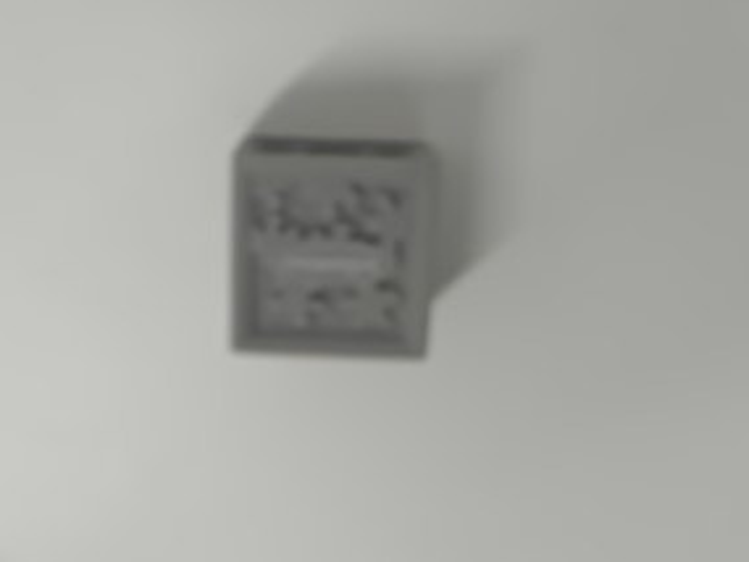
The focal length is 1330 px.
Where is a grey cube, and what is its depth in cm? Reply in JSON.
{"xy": [332, 221], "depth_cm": 35.6}
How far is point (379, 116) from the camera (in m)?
0.395
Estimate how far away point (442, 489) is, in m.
0.429
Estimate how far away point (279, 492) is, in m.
0.430
